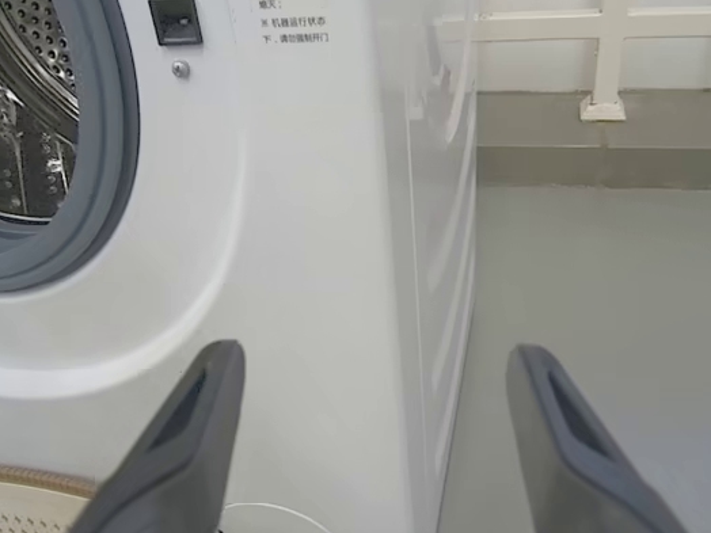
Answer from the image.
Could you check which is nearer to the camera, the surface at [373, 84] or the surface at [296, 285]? surface at [373, 84]
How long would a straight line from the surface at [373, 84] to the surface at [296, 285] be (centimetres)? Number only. 11.8
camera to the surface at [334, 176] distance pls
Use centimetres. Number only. 30.9
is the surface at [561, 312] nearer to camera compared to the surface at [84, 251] Nope.
